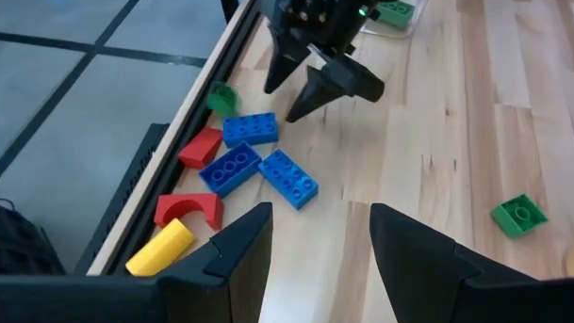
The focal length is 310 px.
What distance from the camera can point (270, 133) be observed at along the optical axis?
1.187 ft

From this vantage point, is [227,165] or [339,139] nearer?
[227,165]

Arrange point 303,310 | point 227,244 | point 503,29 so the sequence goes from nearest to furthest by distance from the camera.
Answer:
point 227,244
point 303,310
point 503,29

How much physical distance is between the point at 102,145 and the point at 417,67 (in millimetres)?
1474

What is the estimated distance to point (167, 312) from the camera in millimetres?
37

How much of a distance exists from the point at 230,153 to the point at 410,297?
290mm

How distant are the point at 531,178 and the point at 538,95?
0.13 m

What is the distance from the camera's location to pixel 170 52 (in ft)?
5.74

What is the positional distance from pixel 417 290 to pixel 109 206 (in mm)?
714

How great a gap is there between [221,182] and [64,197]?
1.34 meters

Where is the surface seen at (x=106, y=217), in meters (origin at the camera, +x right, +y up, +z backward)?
(-0.378, -0.116, -0.642)

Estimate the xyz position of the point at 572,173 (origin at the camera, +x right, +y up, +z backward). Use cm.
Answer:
(31.7, -1.4, -32.7)

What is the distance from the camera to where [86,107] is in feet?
5.17

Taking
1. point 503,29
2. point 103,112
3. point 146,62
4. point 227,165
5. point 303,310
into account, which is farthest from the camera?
point 146,62

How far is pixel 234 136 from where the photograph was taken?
1.182ft

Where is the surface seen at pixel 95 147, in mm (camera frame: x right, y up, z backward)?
(-901, 67, -1447)

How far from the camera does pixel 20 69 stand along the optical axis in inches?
69.25

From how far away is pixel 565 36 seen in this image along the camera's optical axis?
43.8 centimetres

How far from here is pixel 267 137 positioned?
1.201 feet

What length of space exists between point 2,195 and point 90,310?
1.80 metres

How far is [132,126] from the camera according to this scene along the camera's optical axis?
1495 millimetres

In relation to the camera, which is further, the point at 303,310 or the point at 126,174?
the point at 126,174

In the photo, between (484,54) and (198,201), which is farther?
(484,54)
